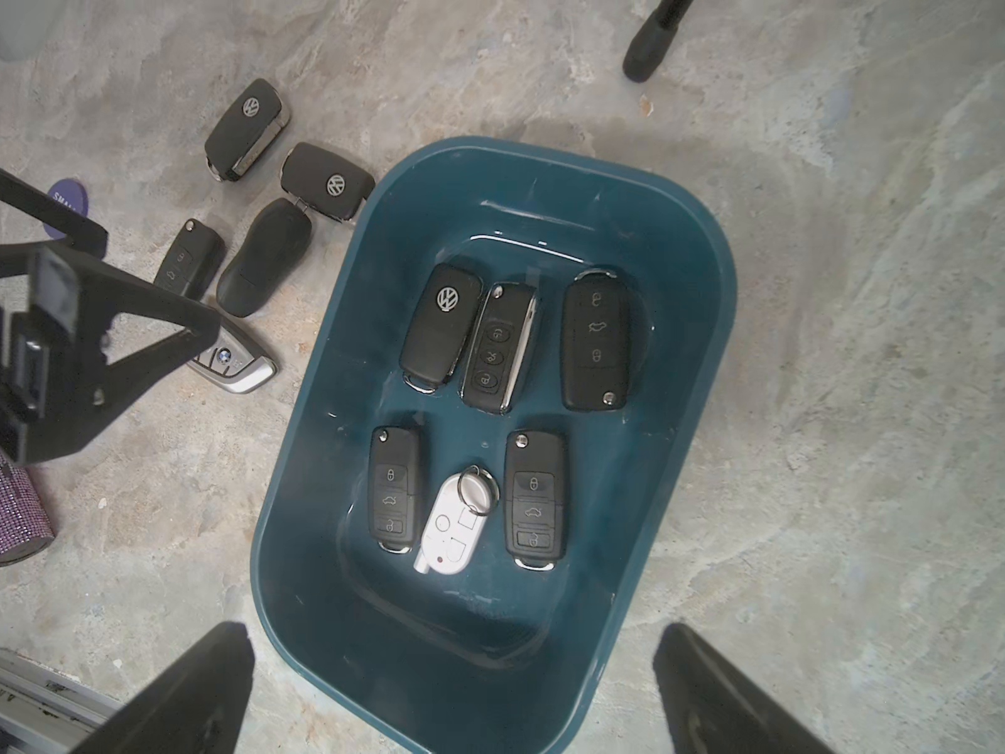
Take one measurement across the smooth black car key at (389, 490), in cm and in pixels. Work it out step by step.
Real span: about 3.2 cm
Endpoints: (369, 490), (422, 490)
Apparent span = 422 - 369 = 53 px
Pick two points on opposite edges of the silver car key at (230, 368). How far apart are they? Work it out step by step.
Real span: about 3.8 cm
Endpoints: (218, 386), (252, 338)
Apparent span = sqrt((252 - 218)^2 + (386 - 338)^2) = 59 px
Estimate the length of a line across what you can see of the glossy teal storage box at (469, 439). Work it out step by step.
Real span: about 16.8 cm
Endpoints: (303, 381), (665, 508)
Apparent span = sqrt((665 - 303)^2 + (508 - 381)^2) = 384 px
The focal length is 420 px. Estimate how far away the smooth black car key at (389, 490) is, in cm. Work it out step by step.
Distance = focal length * real span / apparent span = 420 * 3.2 / 53 = 25.4 cm
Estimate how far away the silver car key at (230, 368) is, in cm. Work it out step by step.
Distance = focal length * real span / apparent span = 420 * 3.8 / 59 = 27.1 cm
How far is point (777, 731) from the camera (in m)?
0.063
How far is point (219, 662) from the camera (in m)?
0.082
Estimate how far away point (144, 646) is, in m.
0.310
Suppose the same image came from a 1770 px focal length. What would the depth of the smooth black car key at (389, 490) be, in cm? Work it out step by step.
Distance = focal length * real span / apparent span = 1770 * 3.2 / 53 = 106.9 cm
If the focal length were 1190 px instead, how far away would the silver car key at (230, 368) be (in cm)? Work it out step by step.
Distance = focal length * real span / apparent span = 1190 * 3.8 / 59 = 76.6 cm
